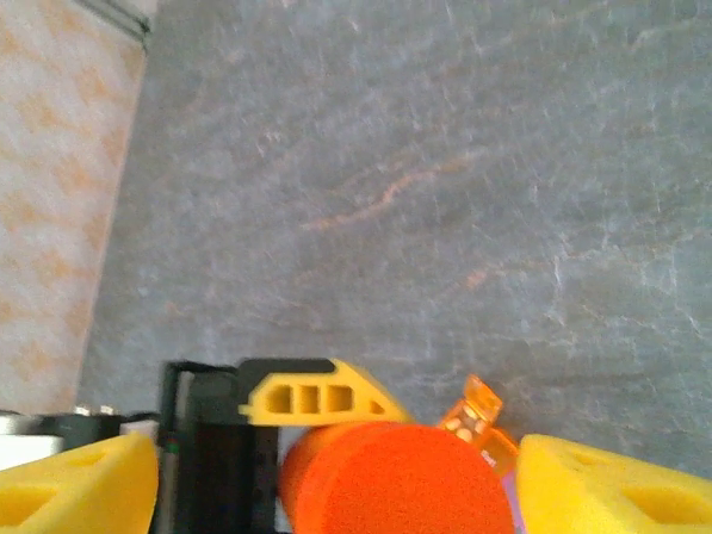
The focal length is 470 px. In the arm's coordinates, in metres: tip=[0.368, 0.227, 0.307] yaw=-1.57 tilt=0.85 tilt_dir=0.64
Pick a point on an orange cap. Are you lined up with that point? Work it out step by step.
Orange cap: pixel (387, 497)
Spot straight below the gripper: (392, 443)
Error right in the image ≈ -0.001 m
Error up in the image ≈ -0.013 m
Image right, in the arm's axes = (cos(yaw), sin(yaw)) = (cos(-1.57), sin(-1.57)) = (0.001, -1.000)
Image up, in the arm's axes = (-sin(yaw), cos(yaw)) = (1.000, 0.001)
Move = error right × image right + error up × image up = -0.001 × (0.001, -1.000) + (-0.013) × (1.000, 0.001) = (-0.013, 0.001) m
New position = tip + move = (0.368, 0.227) + (-0.013, 0.001) = (0.355, 0.228) m
Distance to move = √((-0.013)² + 0.001²) = 0.013 m
Lined up (within 0.02 m)? 0.013 < 0.02, so yes
